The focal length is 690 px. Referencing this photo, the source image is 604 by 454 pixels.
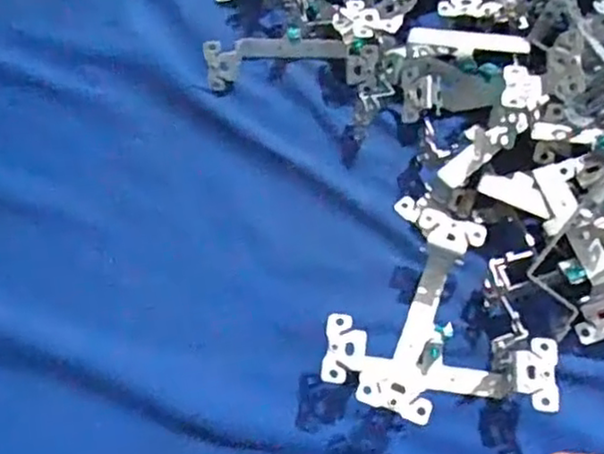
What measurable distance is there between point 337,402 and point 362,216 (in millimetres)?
106

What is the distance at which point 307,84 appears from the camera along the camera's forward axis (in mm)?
437

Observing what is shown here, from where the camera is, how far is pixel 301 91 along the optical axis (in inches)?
17.11

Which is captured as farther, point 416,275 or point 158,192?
point 158,192

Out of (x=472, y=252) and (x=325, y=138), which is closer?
(x=472, y=252)

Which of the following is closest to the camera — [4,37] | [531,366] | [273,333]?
[531,366]

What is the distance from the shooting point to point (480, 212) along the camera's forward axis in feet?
1.273

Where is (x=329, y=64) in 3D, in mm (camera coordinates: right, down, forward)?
(18, -104, 442)

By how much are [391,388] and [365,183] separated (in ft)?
0.424

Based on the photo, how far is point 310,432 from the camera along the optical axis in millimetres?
335

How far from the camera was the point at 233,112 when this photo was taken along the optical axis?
0.427 m

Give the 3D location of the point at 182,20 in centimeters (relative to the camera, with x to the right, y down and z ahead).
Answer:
(-8.1, -14.0, 46.5)

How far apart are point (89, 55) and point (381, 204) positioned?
8.84 inches

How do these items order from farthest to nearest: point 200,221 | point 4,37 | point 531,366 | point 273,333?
point 4,37 → point 200,221 → point 273,333 → point 531,366

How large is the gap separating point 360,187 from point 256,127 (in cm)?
7.6

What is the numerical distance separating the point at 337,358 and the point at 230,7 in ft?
0.869

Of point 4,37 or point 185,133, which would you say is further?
point 4,37

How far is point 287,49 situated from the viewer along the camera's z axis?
1.450ft

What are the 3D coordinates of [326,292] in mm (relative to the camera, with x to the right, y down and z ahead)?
(13, 35, 373)

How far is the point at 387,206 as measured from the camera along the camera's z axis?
391 mm

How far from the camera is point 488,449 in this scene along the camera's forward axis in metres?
0.331

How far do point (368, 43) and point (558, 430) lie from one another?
237 mm

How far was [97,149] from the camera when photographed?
423mm
